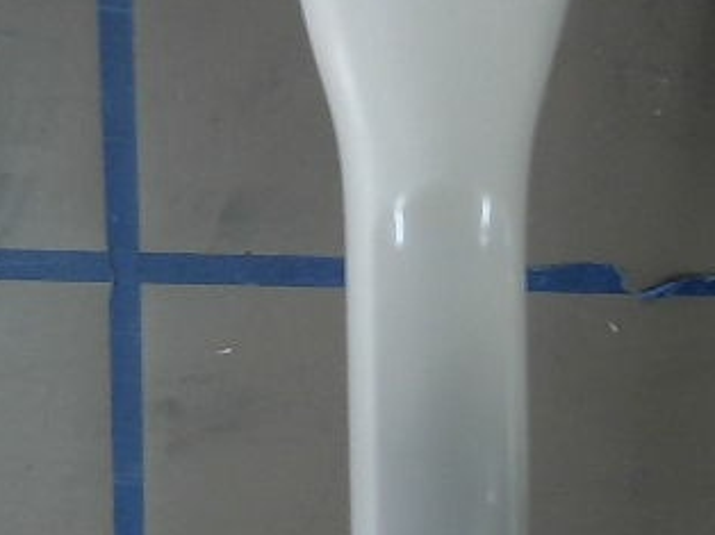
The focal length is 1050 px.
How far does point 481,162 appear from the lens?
123 millimetres

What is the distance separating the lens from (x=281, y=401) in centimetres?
33.9

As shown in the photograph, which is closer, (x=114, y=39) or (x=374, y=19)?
(x=374, y=19)

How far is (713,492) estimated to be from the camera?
354 mm

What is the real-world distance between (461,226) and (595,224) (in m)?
0.207

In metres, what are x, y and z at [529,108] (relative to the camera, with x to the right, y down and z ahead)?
(0.021, -0.019, 0.127)

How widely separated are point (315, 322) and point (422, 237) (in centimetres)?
20.9

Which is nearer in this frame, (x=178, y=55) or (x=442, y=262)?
(x=442, y=262)

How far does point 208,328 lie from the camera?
1.082 feet

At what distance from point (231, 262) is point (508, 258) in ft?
0.675

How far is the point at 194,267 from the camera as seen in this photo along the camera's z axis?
323mm

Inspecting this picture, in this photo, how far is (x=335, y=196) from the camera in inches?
12.46

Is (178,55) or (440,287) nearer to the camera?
(440,287)

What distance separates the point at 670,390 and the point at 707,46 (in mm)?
111

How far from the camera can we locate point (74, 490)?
13.68 inches

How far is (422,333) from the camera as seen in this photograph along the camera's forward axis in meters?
0.123

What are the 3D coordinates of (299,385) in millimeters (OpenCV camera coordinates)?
(-19, 38, 337)

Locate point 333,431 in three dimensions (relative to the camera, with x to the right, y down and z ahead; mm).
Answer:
(-8, 53, 343)

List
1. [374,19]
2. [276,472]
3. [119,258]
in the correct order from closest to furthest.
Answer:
[374,19] < [119,258] < [276,472]

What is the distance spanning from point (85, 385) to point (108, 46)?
108mm

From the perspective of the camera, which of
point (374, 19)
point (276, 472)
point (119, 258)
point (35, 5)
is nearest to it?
point (374, 19)

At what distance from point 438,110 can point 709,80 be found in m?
0.210

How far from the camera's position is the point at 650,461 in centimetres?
35.0
